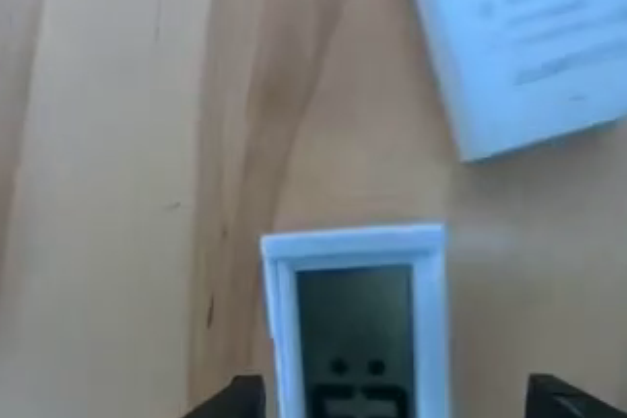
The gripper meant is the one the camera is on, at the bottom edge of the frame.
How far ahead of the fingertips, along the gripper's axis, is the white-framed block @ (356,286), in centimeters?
1.4 cm.
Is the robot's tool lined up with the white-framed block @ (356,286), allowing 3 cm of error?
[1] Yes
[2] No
[1] Yes
